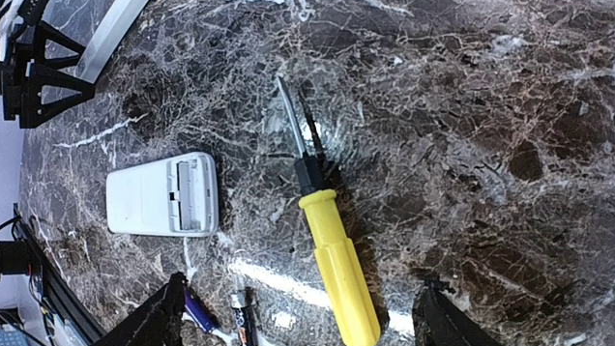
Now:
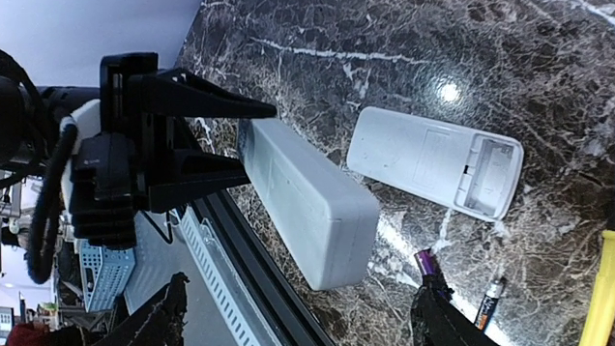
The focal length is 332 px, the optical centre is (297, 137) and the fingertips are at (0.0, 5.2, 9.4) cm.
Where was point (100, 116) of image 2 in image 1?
out of view
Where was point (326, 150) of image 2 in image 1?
[106, 223]
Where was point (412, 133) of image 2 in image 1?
[133, 182]
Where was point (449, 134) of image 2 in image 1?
[153, 171]
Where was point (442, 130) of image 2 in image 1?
[149, 170]
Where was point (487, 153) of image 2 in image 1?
[186, 174]
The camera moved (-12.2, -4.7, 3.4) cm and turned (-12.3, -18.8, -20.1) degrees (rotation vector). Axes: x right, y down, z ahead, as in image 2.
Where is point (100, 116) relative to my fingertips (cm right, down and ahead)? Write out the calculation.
In image 1: out of view, so can't triangulate
Depth ≈ 16.3 cm
Right of the camera ≈ -11.1 cm
Down from the camera ≈ -1.2 cm
From the fingertips = (right, down, depth) - fingertips = (-11.1, -1.2, 16.3) - (0.0, 5.2, 9.4) = (-11.1, -6.4, 6.9) cm
Between the fingers? no
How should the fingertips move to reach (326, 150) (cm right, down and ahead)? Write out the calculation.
In image 1: (106, 223)
Lens distortion: too large to triangulate
Depth ≈ 30.6 cm
Right of the camera = (x - centre x) * depth / focal length = (326 - 297) * 30.6 / 332 = 2.7 cm
Down from the camera = (y - centre y) * depth / focal length = (150 - 137) * 30.6 / 332 = 1.2 cm
From the fingertips = (right, down, depth) - fingertips = (2.7, 1.2, 30.6) - (0.0, 5.2, 9.4) = (2.7, -4.0, 21.2) cm
Between the fingers? no
